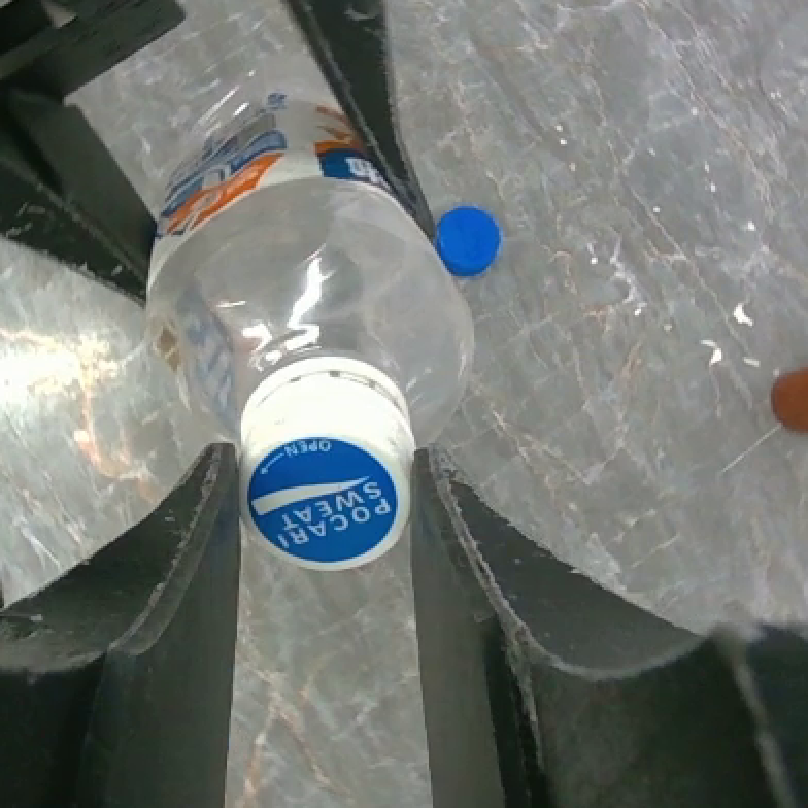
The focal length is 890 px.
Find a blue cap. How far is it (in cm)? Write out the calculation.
Position in the image: (466, 225)
Opposite edges: (468, 207), (468, 275)
Size in pixels = 275 - 207 = 68 px
Physical size ≈ 3.1 cm
Distance = focal length · physical size / size in pixels = 890 · 3.1 / 68 = 40.6 cm
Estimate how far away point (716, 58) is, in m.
0.448
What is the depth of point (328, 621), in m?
0.084
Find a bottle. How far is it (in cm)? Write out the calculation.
Position in the image: (308, 312)
Opposite edges: (182, 390), (437, 260)
Size in pixels = √((437 - 182)² + (390 - 260)²) = 286 px
Physical size ≈ 6.0 cm
Distance = focal length · physical size / size in pixels = 890 · 6.0 / 286 = 18.7 cm
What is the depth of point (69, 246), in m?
0.191
